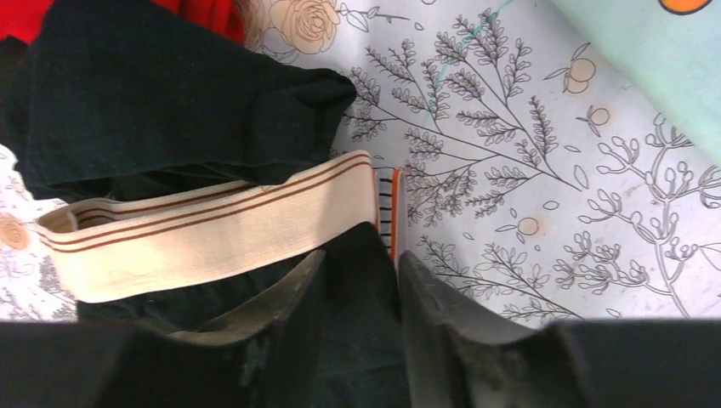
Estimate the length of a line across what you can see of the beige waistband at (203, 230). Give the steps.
Actual size ~ 13.9 cm
Endpoints: (53, 258), (376, 200)
Apparent size = sqrt((376 - 53)**2 + (258 - 200)**2) = 328 px
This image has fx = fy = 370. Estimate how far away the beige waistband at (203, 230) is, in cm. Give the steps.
Distance from the camera = focal length * actual size / apparent size = 370 * 13.9 / 328 = 15.7 cm
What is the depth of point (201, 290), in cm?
16.6
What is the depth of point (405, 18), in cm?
15.6
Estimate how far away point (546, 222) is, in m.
0.17
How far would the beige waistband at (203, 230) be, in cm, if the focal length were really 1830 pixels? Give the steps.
Distance from the camera = focal length * actual size / apparent size = 1830 * 13.9 / 328 = 77.6 cm
